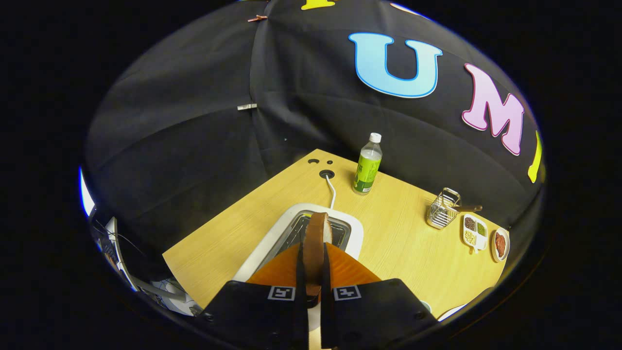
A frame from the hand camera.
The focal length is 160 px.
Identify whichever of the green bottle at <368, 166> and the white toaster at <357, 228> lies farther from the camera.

the green bottle

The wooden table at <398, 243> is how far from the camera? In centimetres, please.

34.3 centimeters

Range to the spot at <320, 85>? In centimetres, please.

53.8 centimeters

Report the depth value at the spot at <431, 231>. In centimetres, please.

36.2 centimeters

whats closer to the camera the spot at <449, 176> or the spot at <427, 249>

the spot at <427, 249>

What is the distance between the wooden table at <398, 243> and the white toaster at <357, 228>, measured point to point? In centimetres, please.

24.0 centimeters

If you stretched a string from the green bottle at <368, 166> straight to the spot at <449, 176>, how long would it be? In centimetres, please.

37.3 centimeters

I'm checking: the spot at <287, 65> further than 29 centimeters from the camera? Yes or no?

yes

